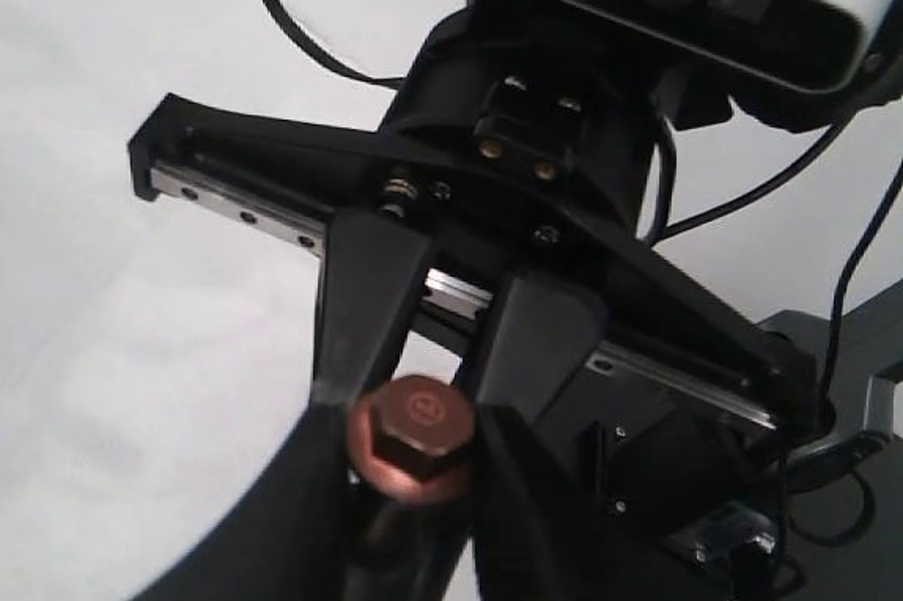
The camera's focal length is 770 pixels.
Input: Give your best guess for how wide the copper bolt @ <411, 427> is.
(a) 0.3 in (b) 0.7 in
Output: b
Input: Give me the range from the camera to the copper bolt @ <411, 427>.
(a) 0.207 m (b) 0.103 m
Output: b
